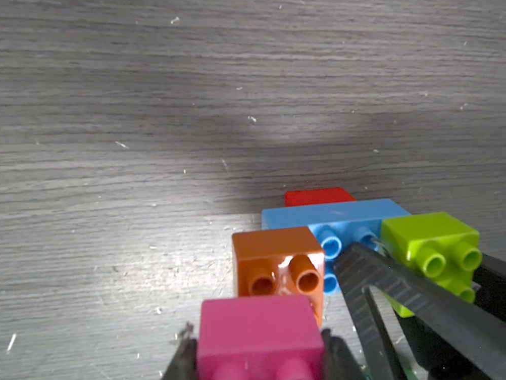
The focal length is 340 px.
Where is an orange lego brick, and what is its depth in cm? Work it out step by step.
Location: (279, 257)
Opposite edges: (234, 279), (323, 276)
Size in pixels = sqrt((323 - 234)^2 + (279 - 276)^2) = 89 px
True size ≈ 3.0 cm
Distance = focal length * true size / size in pixels = 340 * 3.0 / 89 = 11.5 cm
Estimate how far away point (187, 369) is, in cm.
7.9
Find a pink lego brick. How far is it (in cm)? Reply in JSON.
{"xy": [259, 344], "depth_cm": 7.9}
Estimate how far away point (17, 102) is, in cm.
14.2
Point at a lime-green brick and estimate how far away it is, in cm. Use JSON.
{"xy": [431, 243], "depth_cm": 12.9}
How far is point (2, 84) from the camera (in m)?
0.14
